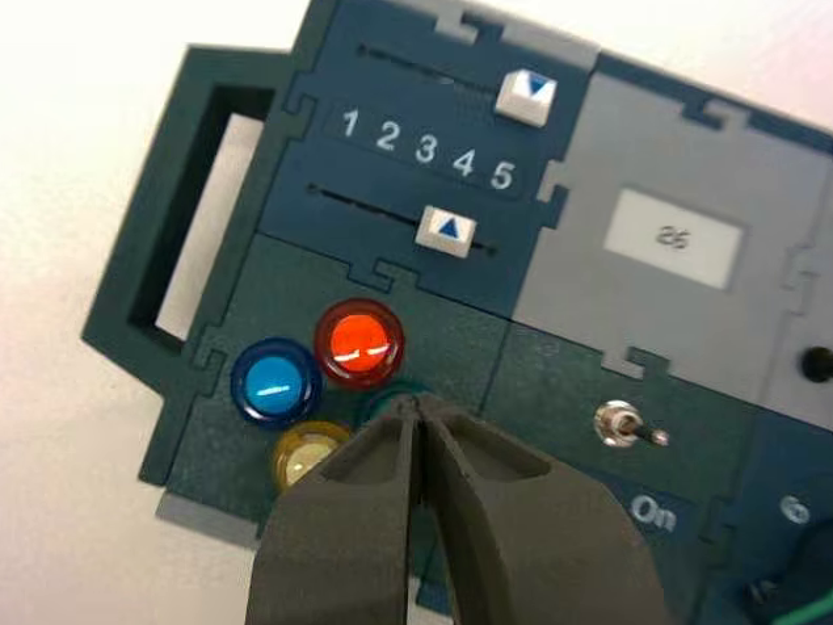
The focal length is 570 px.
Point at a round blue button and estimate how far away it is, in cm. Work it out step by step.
Location: (274, 380)
Edge pixels: (274, 356), (274, 414)
Size in pixels = 414 − 356 = 58 px
Physical size ≈ 2.0 cm
Distance from the camera = focal length × physical size / size in pixels = 570 × 2.0 / 58 = 19.7 cm
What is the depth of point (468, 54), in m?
0.212
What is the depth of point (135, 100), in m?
0.295
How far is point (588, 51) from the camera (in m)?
0.214
